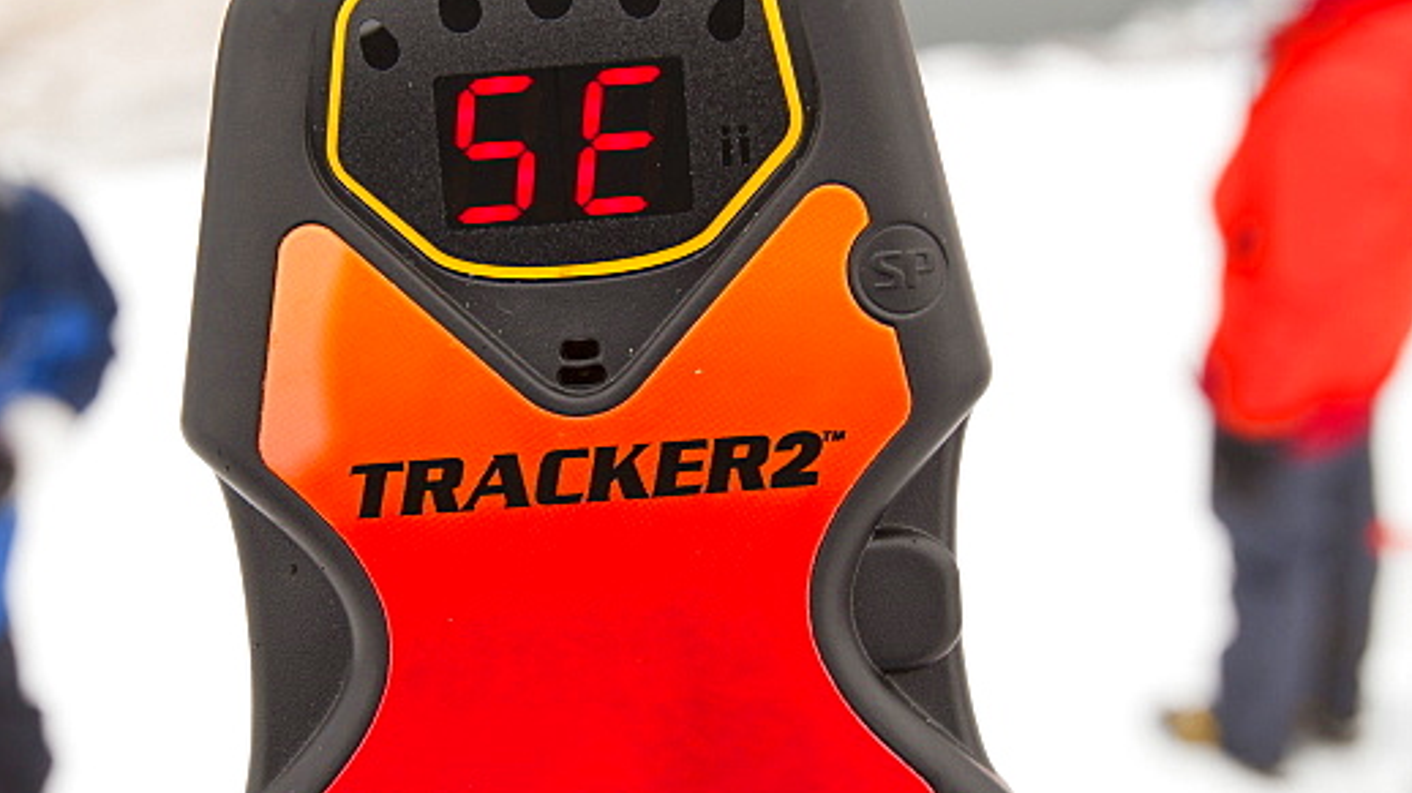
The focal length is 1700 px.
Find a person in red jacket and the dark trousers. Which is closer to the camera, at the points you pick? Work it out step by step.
Person in red jacket: pixel (1337, 257), depth ≈ 273.0 cm
Dark trousers: pixel (1293, 587), depth ≈ 322.1 cm
Compare the depths: 273.0 < 322.1
Answer: person in red jacket
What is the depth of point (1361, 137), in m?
2.65
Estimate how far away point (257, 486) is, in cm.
143.8
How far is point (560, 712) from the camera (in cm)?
143.8
